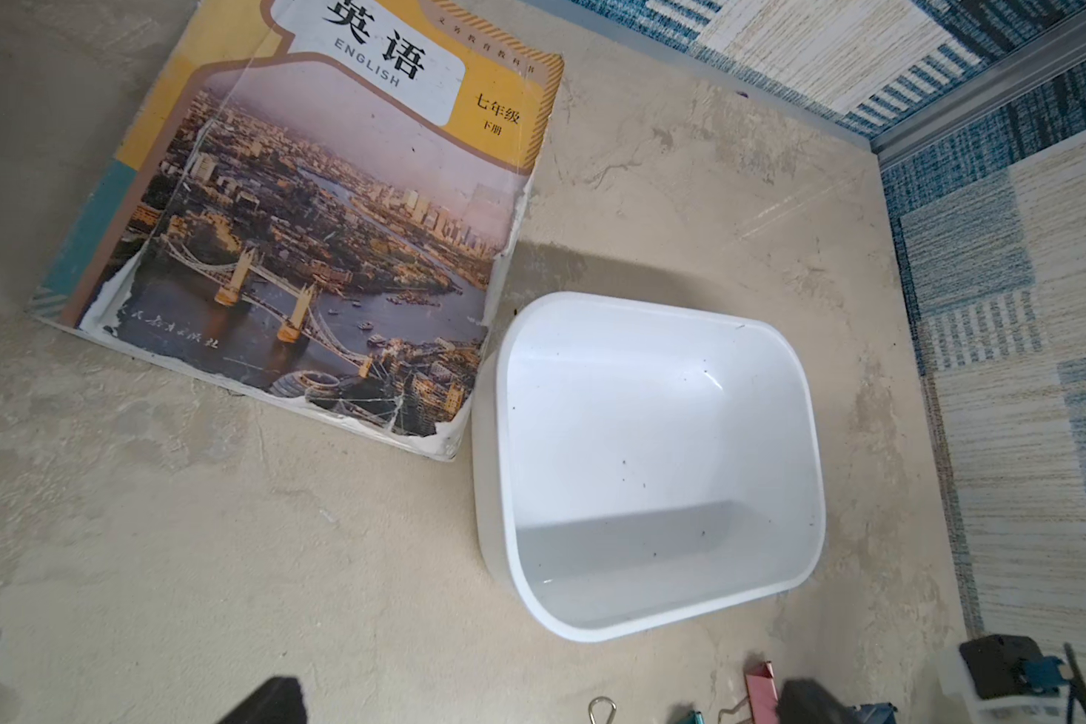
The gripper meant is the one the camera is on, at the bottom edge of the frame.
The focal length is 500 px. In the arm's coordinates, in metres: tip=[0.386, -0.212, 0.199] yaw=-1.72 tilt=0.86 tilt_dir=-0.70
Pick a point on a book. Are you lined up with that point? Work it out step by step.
Book: at (289, 243)
Spot straight below the gripper: (355, 609)
Gap right in the image ≈ -0.047 m
Gap up in the image ≈ 0.160 m
Image right, in the arm's axes = (cos(yaw), sin(yaw)) = (cos(-1.72), sin(-1.72)) = (-0.149, -0.989)
Image up, in the arm's axes = (-sin(yaw), cos(yaw)) = (0.989, -0.149)
Move = gap right × image right + gap up × image up = -0.047 × (-0.149, -0.989) + 0.160 × (0.989, -0.149) = (0.165, 0.023) m
Goal = tip + move = (0.386, -0.212) + (0.165, 0.023) = (0.551, -0.189) m
Distance to move = √(0.165² + 0.023²) = 0.167 m
Lined up (within 0.02 m)? 0.167 ≥ 0.02, so no
